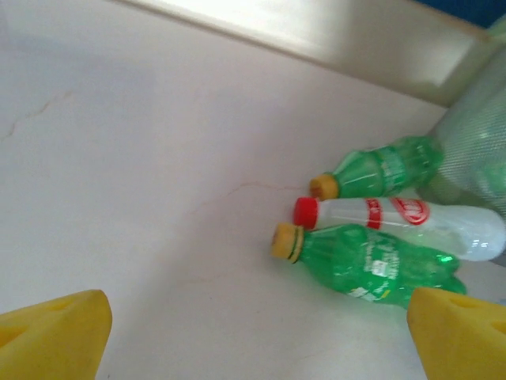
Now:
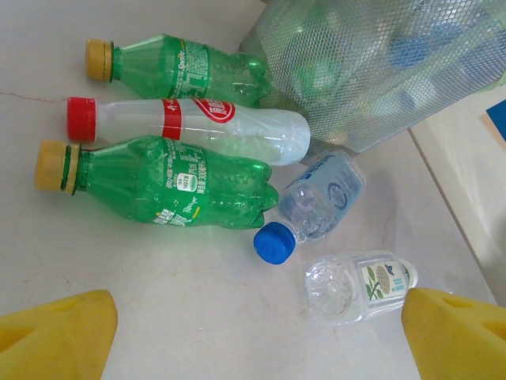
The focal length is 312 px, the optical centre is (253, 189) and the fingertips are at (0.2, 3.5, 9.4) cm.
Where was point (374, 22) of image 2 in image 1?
out of view
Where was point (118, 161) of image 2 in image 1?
[328, 242]
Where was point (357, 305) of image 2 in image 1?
out of view
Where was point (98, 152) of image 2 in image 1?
[315, 232]
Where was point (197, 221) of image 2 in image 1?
[384, 300]
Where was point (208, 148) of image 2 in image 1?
[400, 238]
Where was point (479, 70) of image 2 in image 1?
out of view
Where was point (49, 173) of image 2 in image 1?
[284, 246]
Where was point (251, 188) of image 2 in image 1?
[437, 278]
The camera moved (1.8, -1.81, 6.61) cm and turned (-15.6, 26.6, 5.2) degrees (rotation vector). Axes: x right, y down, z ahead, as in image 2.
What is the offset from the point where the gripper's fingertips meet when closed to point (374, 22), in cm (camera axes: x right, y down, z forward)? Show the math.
In image 1: out of view, so can't triangulate
Estimated depth ≈ 24.3 cm
Right of the camera ≈ 9.5 cm
Down from the camera ≈ -13.2 cm
Offset = (right, down, depth) - fingertips = (9.5, -13.2, 24.3) - (0.2, 3.5, 9.4) = (9.3, -16.7, 14.9) cm
Is that point where the fingertips would close? no
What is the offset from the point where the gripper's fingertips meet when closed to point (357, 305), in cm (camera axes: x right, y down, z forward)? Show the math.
In image 1: out of view, so can't triangulate
Estimated depth ≈ 24.1 cm
Right of the camera ≈ 8.1 cm
Down from the camera ≈ 9.1 cm
Offset = (right, down, depth) - fingertips = (8.1, 9.1, 24.1) - (0.2, 3.5, 9.4) = (7.9, 5.6, 14.7) cm
Is that point where the fingertips would close? no
